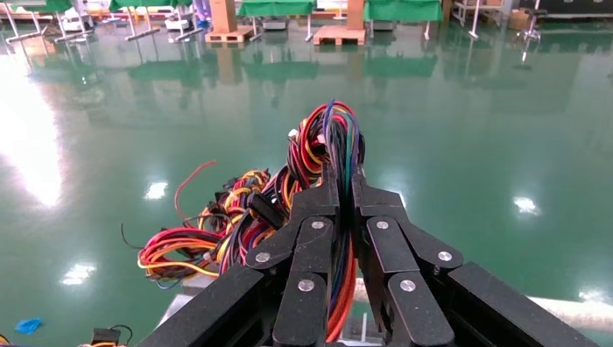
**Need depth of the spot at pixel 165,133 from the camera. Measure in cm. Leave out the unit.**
312.0

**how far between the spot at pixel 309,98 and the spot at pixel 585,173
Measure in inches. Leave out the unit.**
92.1

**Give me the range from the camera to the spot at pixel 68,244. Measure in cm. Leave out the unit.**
191.4

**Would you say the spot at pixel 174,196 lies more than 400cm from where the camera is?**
No

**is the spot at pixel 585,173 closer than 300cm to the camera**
Yes

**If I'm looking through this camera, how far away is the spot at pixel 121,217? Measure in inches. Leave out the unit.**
83.0

